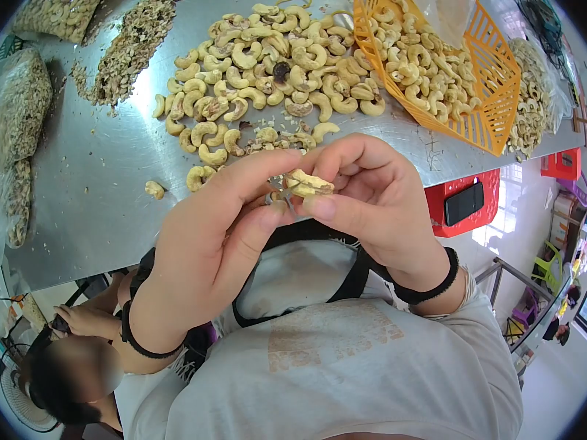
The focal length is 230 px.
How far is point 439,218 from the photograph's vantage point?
1.641 ft

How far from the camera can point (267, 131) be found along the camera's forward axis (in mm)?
188

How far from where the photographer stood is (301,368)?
143mm

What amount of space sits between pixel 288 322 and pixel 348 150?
0.177 metres

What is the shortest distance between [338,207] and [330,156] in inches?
1.09

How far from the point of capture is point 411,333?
15.7 cm

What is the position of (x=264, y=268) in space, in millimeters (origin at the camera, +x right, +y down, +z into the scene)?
(-39, 66, 301)

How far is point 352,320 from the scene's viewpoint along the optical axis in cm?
18.9

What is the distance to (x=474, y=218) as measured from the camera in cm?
51.3

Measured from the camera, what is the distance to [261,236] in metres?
0.116

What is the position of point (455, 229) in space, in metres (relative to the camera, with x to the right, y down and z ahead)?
(0.449, 0.025, 0.510)

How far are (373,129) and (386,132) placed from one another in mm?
16

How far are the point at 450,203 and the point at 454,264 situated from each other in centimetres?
38.2

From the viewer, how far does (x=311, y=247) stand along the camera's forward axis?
322mm

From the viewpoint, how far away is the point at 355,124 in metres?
0.202

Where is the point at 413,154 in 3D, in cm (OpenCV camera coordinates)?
(13.3, -7.2, 21.7)

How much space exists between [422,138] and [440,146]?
1.19 inches
